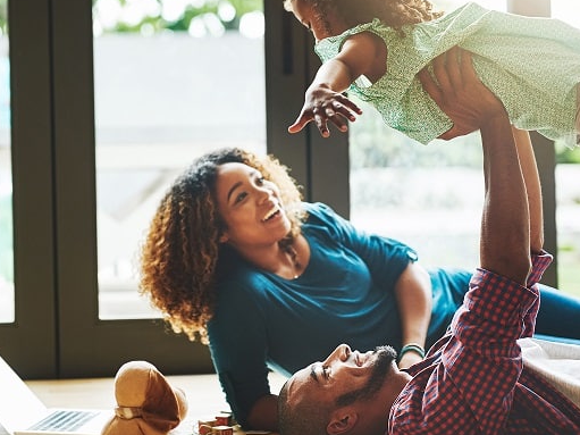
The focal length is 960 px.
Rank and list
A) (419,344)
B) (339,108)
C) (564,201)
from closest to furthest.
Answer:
(339,108) → (419,344) → (564,201)

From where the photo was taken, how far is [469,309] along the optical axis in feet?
5.12

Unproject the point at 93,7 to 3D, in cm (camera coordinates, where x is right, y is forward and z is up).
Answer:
(-64, 309, 68)

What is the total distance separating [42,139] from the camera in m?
3.06

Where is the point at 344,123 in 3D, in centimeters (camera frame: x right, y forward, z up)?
(9, 150, 15)

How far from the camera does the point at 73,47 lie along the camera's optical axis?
3.06 meters

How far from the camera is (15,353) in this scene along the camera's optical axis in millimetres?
3066

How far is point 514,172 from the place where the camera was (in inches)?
62.3

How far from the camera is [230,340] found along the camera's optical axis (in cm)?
221

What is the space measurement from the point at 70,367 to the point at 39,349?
0.12 m

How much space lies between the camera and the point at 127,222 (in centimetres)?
314

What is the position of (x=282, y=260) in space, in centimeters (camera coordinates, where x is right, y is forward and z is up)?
(-2, 242, -11)

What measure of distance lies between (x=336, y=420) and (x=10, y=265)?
1724 mm

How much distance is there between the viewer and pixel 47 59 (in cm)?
305

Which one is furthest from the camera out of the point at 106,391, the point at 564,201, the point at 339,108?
the point at 564,201

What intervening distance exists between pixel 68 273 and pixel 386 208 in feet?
3.52

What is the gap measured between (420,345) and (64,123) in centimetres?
144

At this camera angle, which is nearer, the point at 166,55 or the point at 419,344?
the point at 419,344

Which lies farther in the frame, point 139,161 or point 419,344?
point 139,161

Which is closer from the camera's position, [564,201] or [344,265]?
[344,265]

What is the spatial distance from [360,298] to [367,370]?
2.21ft

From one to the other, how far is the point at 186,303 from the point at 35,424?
0.45 m

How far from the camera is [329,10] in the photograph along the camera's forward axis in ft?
6.37
